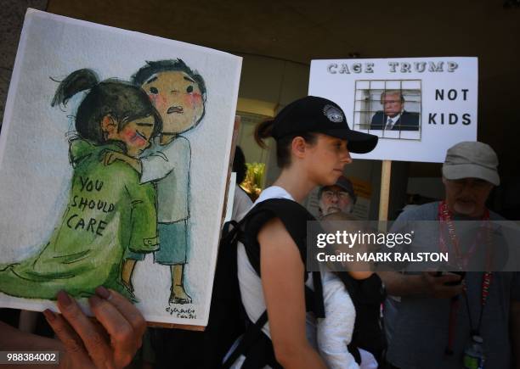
I'd like to know which is nearer the camera: the spot at pixel (19, 209) or the backpack strap located at (294, 230).
A. the backpack strap located at (294, 230)
B. the spot at pixel (19, 209)
Answer:
B. the spot at pixel (19, 209)
what depth is the black baseball cap located at (320, 123) at
A. 53 cm
B. 141 cm
C. 87 cm
Answer:
B. 141 cm
Is the red lanyard located at (462, 265) more remote from the camera than the spot at pixel (106, 101)?
A. Yes
B. No
Answer:
A. Yes
Give me the direct distance from the spot at pixel (53, 237) to the black baseball cap located at (320, 123).
A. 18 cm
B. 36 cm
C. 71 cm
D. 143 cm
Answer:
C. 71 cm
